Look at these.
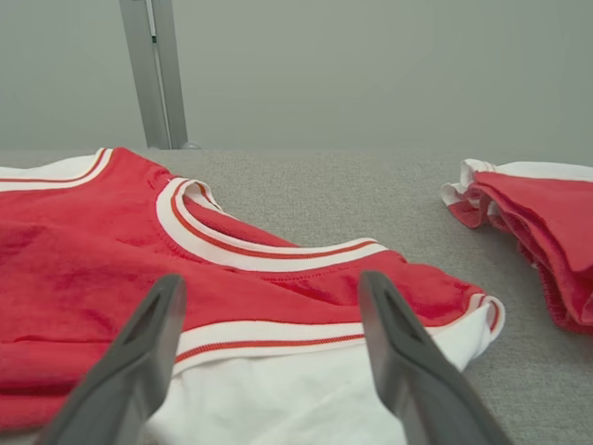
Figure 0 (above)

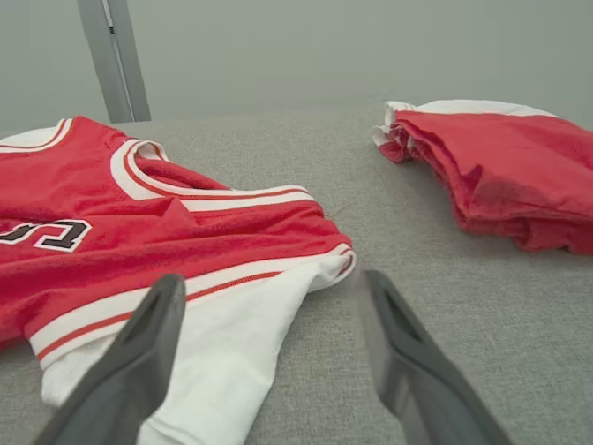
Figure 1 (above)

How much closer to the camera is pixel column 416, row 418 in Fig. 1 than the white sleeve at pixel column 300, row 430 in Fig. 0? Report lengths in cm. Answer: 8.5 centimetres
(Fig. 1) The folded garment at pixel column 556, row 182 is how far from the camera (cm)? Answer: 24.7 centimetres
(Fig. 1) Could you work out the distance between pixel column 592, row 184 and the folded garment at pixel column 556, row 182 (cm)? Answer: 2.2 centimetres
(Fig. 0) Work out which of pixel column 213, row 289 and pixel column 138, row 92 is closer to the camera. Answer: pixel column 213, row 289
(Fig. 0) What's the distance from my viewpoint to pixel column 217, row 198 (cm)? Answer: 33.5 centimetres
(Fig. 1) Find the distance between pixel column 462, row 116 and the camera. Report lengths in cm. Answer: 33.6 centimetres
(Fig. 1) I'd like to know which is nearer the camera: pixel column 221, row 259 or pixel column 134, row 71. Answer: pixel column 221, row 259
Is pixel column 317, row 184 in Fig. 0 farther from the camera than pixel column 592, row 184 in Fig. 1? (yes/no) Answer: yes
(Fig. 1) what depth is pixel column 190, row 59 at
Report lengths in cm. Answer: 74.2 centimetres
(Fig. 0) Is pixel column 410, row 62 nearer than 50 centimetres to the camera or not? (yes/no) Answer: no
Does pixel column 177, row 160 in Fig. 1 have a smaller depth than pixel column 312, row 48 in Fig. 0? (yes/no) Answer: yes
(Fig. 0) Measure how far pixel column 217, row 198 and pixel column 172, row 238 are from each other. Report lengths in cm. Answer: 9.7 centimetres
